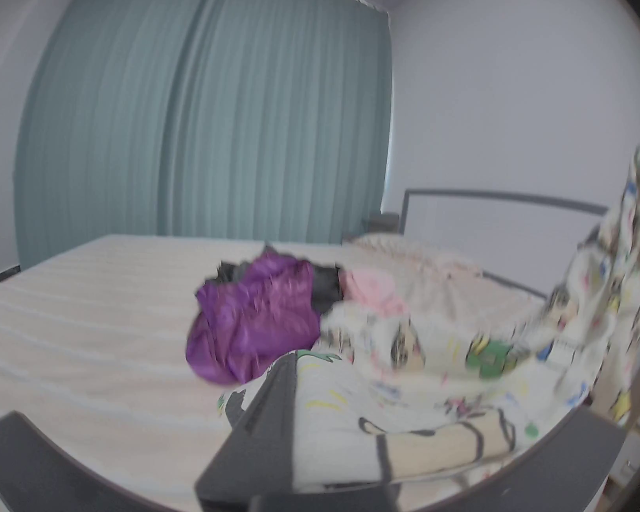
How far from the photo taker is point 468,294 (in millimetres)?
638

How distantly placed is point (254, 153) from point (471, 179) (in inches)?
54.77

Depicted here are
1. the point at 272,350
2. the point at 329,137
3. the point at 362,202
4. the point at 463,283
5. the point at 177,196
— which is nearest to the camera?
the point at 272,350

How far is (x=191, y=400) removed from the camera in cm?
17.3

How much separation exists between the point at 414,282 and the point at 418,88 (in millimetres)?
1591

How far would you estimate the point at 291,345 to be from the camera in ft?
0.820

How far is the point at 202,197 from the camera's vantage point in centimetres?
119.3

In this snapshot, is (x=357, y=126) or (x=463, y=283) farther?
(x=357, y=126)

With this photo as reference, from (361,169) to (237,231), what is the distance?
1.135m

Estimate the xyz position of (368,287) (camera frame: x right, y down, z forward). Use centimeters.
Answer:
(8.8, 5.7, 36.8)

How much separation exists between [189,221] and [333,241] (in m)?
1.146

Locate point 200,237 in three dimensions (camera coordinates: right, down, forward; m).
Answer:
(-0.818, -0.128, 1.255)

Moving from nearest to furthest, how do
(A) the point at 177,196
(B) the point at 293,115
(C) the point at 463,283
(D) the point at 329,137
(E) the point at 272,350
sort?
(E) the point at 272,350
(C) the point at 463,283
(A) the point at 177,196
(B) the point at 293,115
(D) the point at 329,137

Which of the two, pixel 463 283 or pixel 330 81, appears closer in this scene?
pixel 463 283

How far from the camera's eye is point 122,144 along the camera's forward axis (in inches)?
34.43

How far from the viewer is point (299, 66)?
1.183 meters

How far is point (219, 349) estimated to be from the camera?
20.5 cm

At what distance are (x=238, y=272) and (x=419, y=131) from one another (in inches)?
64.67

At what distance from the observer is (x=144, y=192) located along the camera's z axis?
1031mm

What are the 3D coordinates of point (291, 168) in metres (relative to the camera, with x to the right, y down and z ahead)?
(-0.198, -0.631, 1.393)

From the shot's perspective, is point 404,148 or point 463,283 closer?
point 463,283

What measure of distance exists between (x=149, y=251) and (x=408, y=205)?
1.653 meters

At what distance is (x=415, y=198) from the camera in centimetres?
143.3
